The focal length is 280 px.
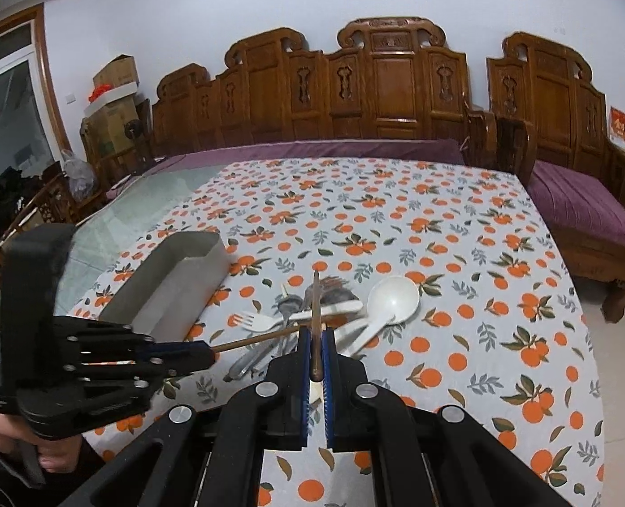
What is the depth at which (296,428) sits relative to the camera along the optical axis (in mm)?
66

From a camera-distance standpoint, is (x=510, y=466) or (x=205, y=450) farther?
(x=205, y=450)

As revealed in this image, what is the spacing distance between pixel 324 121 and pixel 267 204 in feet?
3.081

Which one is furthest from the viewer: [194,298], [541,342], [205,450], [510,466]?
[194,298]

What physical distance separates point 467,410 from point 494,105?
131.3 cm

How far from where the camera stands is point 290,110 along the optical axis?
133.6 centimetres

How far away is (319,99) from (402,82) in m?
0.430

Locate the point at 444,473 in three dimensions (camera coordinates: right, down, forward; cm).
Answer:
(3.4, 5.6, 4.8)

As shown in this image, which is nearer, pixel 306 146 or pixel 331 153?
pixel 331 153

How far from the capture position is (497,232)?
0.385 m

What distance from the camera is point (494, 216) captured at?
1.380 ft

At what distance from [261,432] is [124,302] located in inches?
14.88

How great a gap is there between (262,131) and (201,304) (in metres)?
1.341

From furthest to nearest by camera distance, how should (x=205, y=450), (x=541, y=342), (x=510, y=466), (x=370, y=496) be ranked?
(x=541, y=342)
(x=370, y=496)
(x=205, y=450)
(x=510, y=466)

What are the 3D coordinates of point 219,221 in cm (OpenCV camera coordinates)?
(-19.2, -6.8, 54.4)

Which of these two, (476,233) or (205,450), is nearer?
(205,450)

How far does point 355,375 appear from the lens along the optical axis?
0.295 ft

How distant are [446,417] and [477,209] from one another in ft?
1.597

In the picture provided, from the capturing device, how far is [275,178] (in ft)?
2.214

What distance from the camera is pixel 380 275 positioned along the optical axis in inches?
13.88

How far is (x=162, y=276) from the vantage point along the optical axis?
1.353 feet

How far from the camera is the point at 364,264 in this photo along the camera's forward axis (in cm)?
37.3

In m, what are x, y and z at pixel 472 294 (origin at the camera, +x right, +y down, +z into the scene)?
(0.198, 0.049, 0.299)
